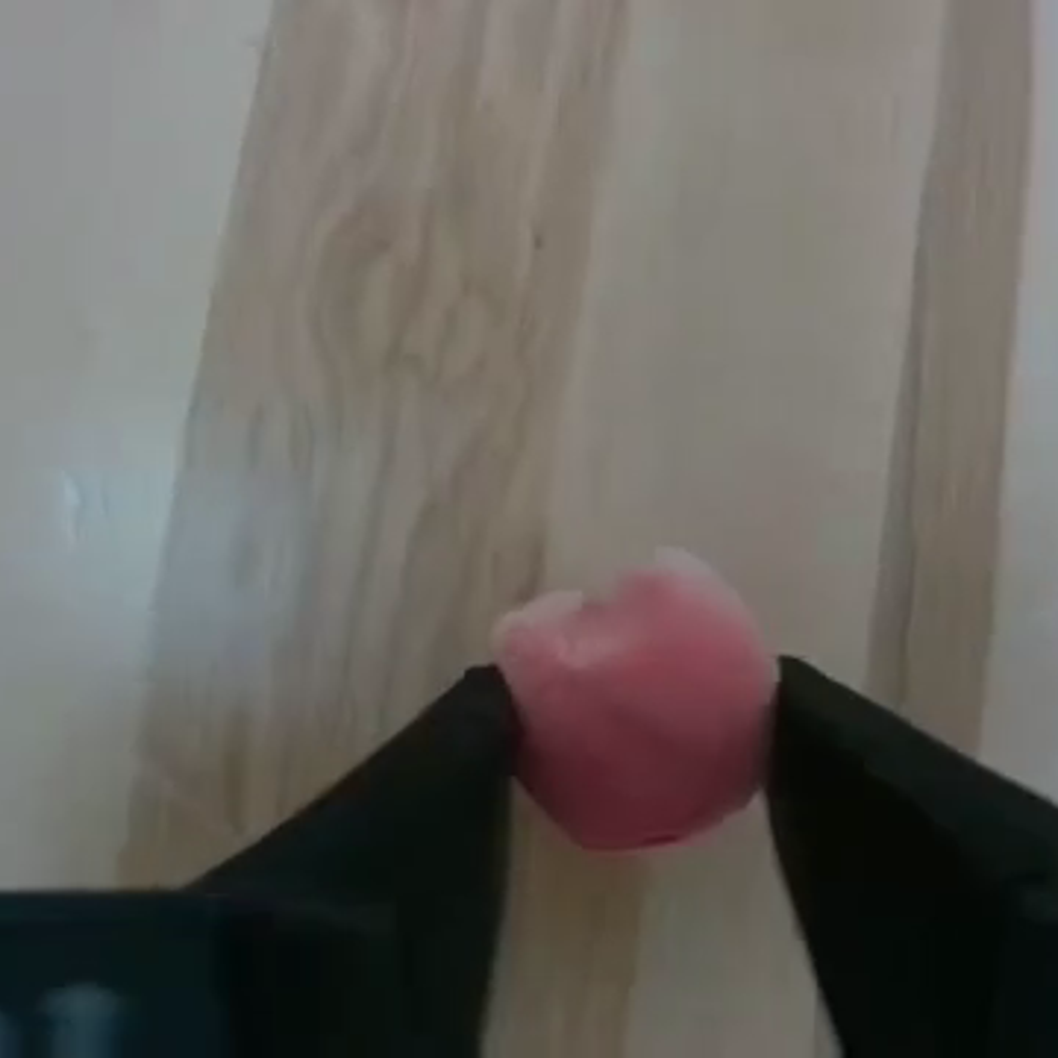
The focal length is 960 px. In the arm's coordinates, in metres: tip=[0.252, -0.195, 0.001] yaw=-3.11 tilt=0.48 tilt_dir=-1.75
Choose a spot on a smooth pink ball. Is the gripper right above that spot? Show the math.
Smooth pink ball: pixel (636, 662)
Where the gripper would land: (632, 704)
Gap right in the picture ≈ -0.002 m
Gap up in the picture ≈ 0.005 m
Picture right, in the arm's axes = (cos(yaw), sin(yaw)) = (cos(-3.11), sin(-3.11)) = (-1.000, -0.032)
Picture up, in the arm's axes = (-sin(yaw), cos(yaw)) = (0.032, -1.000)
Move = gap right · picture right + gap up · picture up = -0.002 · (-1.000, -0.032) + 0.005 · (0.032, -1.000) = (0.002, -0.005) m
New position = tip + move = (0.252, -0.195) + (0.002, -0.005) = (0.254, -0.200) m
Distance to move = √(0.002² + (-0.005)²) = 0.005 m
Lined up (within 0.02 m)? 0.005 < 0.02, so yes
